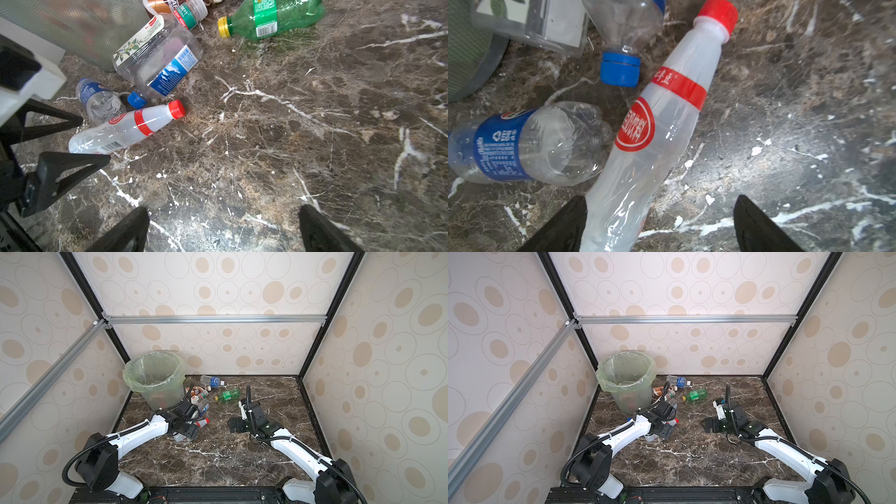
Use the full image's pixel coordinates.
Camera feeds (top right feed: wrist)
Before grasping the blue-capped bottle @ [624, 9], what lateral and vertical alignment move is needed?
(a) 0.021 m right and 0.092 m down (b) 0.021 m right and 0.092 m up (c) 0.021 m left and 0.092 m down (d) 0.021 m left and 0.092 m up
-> d
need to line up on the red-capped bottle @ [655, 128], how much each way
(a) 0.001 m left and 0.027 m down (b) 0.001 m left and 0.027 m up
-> b
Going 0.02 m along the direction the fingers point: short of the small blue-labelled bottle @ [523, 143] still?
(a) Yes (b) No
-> a
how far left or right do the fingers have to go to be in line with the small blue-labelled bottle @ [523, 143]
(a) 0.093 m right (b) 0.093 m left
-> b
